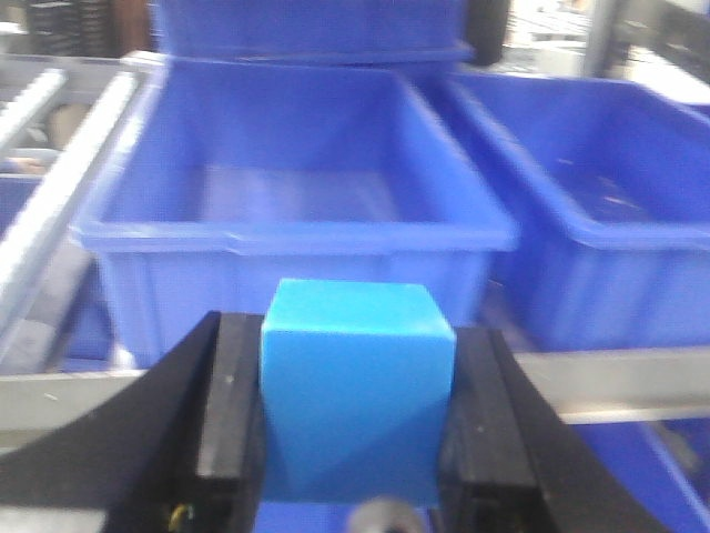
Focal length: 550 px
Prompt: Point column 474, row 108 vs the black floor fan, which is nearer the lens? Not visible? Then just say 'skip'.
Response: skip

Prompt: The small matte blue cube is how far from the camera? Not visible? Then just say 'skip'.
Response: 3.9 inches

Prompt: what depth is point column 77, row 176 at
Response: 33.6 inches

